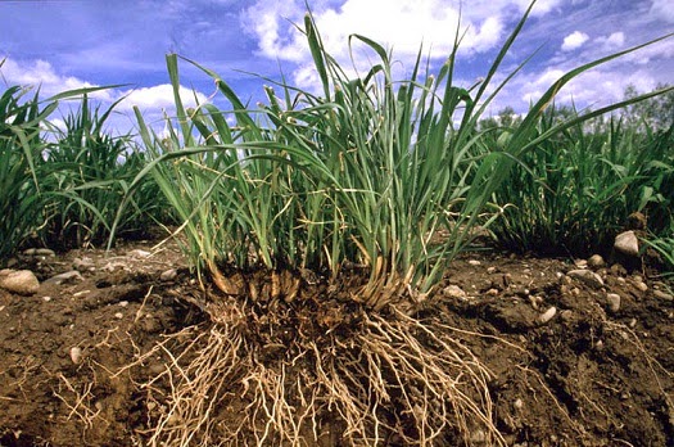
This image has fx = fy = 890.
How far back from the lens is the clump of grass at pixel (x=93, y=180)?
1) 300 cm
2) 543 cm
1
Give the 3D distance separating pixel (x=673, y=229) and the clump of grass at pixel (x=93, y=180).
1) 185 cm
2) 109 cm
1
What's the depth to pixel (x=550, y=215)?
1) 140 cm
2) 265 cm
2
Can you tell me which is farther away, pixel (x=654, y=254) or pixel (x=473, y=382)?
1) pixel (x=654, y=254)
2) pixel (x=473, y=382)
1
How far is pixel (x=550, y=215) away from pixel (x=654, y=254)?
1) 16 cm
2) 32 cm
2
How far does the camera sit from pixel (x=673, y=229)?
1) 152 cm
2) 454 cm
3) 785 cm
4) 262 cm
4
